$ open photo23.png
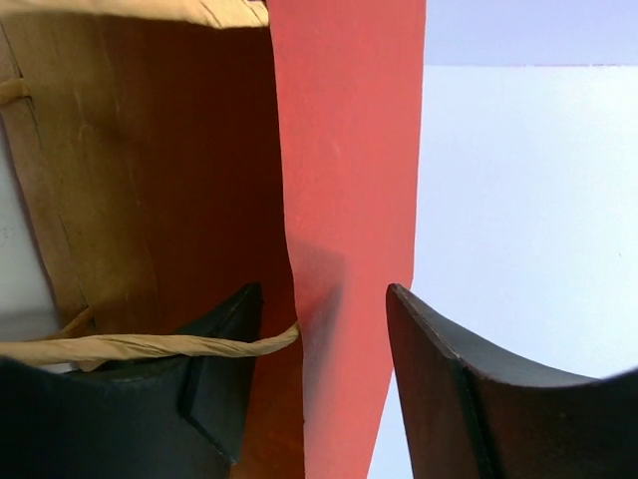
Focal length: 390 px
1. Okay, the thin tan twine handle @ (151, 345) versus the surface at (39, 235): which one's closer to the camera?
The thin tan twine handle @ (151, 345)
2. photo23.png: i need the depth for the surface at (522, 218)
About 49.4 cm
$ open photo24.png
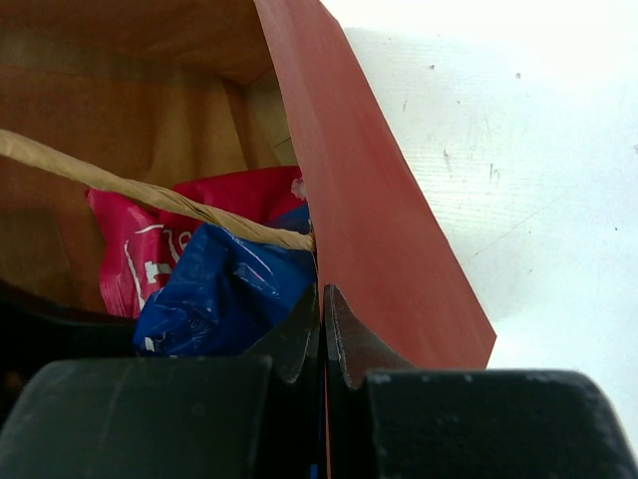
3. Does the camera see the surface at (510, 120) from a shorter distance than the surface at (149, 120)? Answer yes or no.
No
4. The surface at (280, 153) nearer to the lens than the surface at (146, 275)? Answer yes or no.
No
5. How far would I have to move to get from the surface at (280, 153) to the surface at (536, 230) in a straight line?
About 24.7 cm
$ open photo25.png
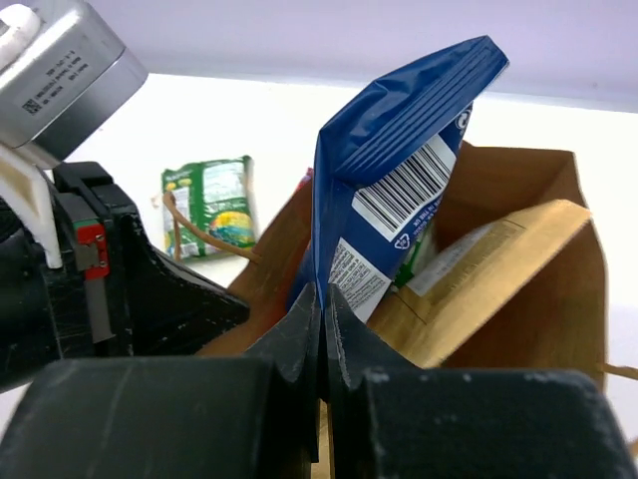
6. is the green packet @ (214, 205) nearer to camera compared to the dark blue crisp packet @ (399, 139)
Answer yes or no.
No
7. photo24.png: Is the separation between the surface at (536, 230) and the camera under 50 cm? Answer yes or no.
Yes
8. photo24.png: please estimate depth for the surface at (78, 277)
About 22.7 cm
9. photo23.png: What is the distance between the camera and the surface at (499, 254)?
About 49.3 cm
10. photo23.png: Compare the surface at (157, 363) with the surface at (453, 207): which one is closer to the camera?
The surface at (157, 363)
